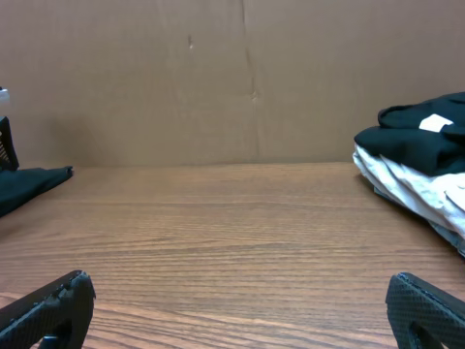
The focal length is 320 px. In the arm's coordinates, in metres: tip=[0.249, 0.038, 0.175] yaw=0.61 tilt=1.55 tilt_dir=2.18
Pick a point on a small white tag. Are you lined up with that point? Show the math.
Small white tag: pixel (432, 124)
Where the gripper would land if lowered straight down: below the image
Error right in the image ≈ 0.231 m
Error up in the image ≈ 0.304 m
Image right, in the arm's axes = (cos(yaw), sin(yaw)) = (cos(0.61), sin(0.61)) = (0.820, 0.573)
Image up, in the arm's axes = (-sin(yaw), cos(yaw)) = (-0.573, 0.820)
Move = error right × image right + error up × image up = 0.231 × (0.820, 0.573) + 0.304 × (-0.573, 0.820) = (0.015, 0.382) m
Goal = tip + move = (0.249, 0.038) + (0.015, 0.382) = (0.264, 0.420) m
Length of the move = √(0.015² + 0.382²) = 0.382 m
Lined up (within 0.02 m)? 0.382 ≥ 0.02, so no
